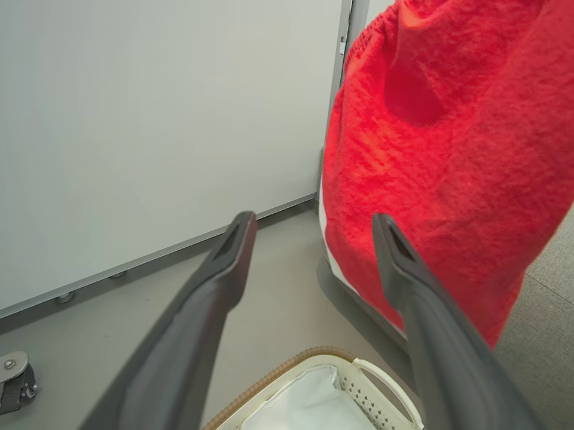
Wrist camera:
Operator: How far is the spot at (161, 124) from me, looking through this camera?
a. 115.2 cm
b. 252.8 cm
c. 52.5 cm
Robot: c
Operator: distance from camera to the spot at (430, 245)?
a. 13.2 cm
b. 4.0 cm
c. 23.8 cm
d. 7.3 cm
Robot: a
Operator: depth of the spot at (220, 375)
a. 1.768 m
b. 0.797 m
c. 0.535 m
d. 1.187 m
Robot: c
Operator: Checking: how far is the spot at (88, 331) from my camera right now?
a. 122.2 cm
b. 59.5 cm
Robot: b
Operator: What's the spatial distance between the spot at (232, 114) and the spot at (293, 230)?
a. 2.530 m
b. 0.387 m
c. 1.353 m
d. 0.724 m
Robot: b
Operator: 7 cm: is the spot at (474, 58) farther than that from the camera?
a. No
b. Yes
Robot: b
